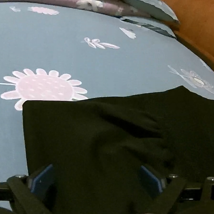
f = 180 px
- range to the black garment @ (122, 135) (centimetres): 24.7
- measured depth of the spot at pixel (48, 46) (centimetres): 42.9
- the spot at pixel (126, 98) depth estimate (centimetres): 32.6
- range to the spot at pixel (115, 56) (centimetres): 50.7
